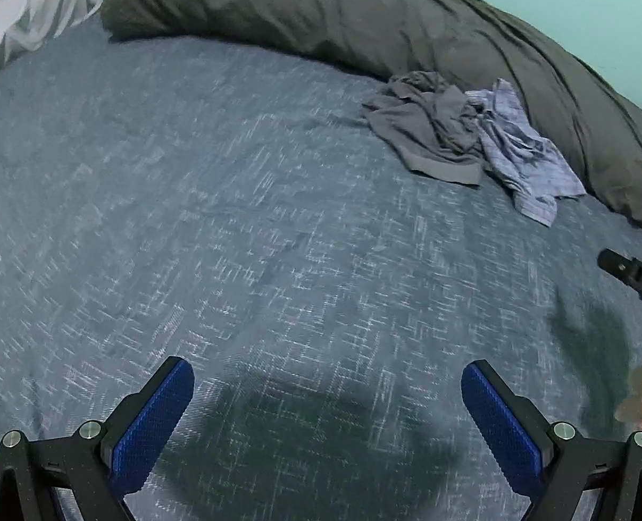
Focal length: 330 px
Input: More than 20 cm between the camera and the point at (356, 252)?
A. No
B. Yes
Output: B
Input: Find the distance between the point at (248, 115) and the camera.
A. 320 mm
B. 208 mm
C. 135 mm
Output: A
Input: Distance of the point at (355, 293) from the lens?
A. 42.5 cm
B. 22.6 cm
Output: B
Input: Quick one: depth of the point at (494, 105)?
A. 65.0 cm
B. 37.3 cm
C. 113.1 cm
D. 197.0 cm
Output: B
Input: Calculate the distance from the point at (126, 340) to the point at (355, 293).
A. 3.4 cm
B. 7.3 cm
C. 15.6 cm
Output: C
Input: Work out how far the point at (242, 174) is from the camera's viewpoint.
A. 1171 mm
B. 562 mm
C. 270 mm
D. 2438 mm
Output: C
